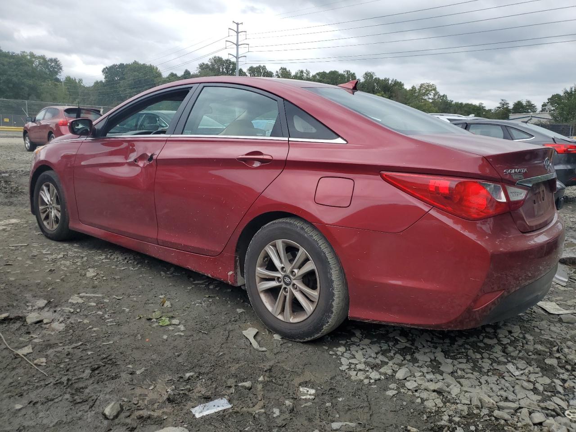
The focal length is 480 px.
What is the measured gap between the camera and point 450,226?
221 cm

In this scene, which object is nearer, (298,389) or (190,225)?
(298,389)

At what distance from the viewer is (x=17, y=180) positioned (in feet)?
28.6

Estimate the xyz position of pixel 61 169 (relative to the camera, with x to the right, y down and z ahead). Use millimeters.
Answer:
(-2132, -438, 4496)

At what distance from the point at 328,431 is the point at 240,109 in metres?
2.11

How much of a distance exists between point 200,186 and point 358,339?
142cm

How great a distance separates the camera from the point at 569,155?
26.1 feet

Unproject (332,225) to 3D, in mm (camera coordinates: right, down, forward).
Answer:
(233, 48, 2512)

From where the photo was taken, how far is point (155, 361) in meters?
2.56

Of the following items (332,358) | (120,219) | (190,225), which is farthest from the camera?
(120,219)

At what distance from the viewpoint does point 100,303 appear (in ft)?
10.8

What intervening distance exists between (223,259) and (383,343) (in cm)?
114

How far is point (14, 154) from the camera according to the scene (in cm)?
1447

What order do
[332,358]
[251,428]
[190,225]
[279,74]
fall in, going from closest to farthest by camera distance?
[251,428]
[332,358]
[190,225]
[279,74]

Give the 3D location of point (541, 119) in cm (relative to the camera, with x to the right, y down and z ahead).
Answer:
(2839, -1081, 5350)

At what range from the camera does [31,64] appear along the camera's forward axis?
64.8m

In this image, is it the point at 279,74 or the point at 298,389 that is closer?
the point at 298,389

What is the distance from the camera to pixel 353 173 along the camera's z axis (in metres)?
2.49

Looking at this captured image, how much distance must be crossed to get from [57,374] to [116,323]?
637 millimetres

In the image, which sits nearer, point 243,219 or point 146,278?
point 243,219

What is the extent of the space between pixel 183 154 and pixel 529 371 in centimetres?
251

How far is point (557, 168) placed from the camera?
7.78 metres

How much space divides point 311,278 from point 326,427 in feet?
2.94
